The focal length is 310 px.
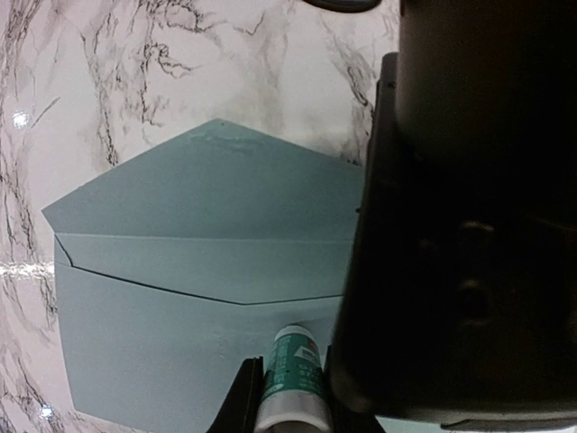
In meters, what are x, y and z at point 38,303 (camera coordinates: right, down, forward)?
(-0.146, 0.054, 0.143)

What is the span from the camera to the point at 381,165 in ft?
0.164

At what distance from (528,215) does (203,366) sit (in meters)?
0.143

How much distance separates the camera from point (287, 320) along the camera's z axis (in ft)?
0.433

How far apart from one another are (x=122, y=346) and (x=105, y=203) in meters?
0.074

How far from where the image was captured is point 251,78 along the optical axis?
0.137 metres

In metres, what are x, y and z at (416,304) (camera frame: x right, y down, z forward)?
(0.017, 0.011, 0.035)

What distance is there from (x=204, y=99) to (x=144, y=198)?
0.179 ft

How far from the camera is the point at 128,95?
142 mm

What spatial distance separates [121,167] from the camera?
0.459ft

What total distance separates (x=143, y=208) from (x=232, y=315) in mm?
65

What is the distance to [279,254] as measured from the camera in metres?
0.134

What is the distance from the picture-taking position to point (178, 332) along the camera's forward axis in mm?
135

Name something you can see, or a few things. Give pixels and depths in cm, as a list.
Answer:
- glue stick (293,365): 8.6 cm
- envelope (181,271): 13.6 cm

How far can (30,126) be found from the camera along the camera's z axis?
0.147m
